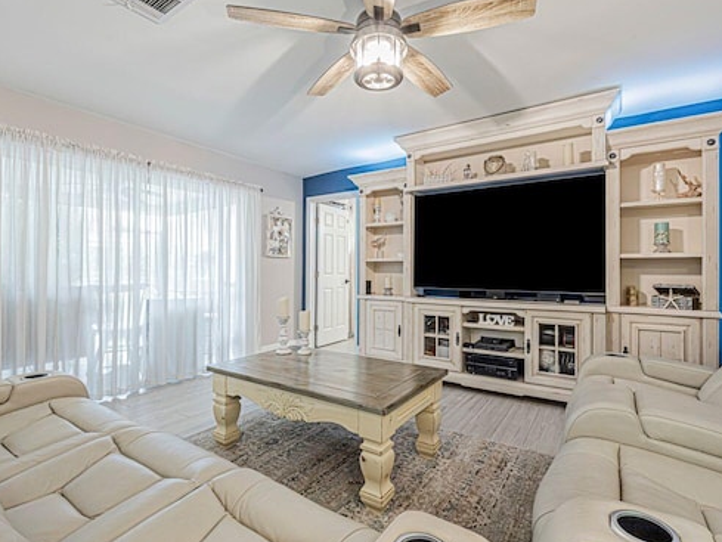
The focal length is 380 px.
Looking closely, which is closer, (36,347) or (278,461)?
(278,461)

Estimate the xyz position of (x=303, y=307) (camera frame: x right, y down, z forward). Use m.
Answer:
(-0.86, 0.56, 5.72)

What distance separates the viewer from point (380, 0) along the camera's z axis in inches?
63.1

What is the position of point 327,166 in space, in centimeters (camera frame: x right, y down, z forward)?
(-44, -138, 503)

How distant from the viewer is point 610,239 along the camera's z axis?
10.0 ft

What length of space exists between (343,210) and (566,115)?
12.1 feet

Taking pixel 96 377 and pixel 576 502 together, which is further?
pixel 96 377

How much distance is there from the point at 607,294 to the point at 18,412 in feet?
12.4

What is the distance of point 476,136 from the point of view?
3.59 metres

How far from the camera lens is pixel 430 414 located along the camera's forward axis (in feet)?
7.51

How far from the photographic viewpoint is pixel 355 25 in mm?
1752

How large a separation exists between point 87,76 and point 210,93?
79 centimetres

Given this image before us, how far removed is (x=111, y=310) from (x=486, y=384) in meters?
3.44

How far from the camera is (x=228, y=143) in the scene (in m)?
4.12

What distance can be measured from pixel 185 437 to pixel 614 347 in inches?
129

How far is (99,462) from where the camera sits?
1329 millimetres

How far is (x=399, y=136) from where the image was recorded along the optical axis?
3910 mm

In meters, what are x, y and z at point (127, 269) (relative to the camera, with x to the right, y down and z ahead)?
(-2.14, -0.01, 3.52)

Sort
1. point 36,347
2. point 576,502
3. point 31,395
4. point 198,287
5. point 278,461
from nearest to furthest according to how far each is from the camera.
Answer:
1. point 576,502
2. point 31,395
3. point 278,461
4. point 36,347
5. point 198,287

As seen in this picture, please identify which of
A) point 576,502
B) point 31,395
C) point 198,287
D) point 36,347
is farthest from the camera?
point 198,287

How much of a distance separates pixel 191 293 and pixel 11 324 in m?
1.45

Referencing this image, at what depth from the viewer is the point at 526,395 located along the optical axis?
331 centimetres

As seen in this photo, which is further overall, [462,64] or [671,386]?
[462,64]
